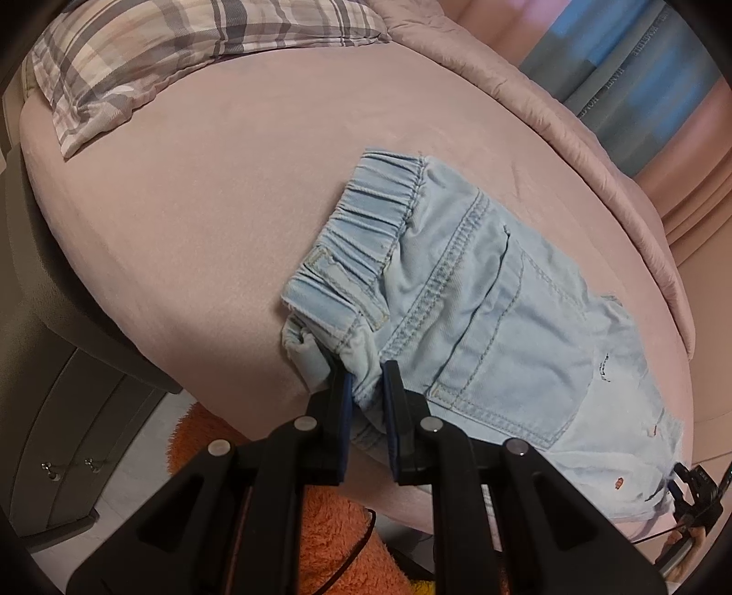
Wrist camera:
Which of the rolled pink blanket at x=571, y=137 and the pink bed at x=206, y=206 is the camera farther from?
The rolled pink blanket
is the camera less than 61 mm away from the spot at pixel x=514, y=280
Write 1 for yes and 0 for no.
0
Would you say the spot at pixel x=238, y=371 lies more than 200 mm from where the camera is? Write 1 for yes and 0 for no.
0
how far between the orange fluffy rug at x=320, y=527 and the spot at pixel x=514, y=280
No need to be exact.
~200 mm
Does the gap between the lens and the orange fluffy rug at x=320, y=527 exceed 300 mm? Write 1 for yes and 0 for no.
0
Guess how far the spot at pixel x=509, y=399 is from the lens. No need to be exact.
~126 mm
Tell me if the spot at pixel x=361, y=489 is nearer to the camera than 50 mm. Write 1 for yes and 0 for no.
0
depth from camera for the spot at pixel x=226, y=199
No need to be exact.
~130 mm
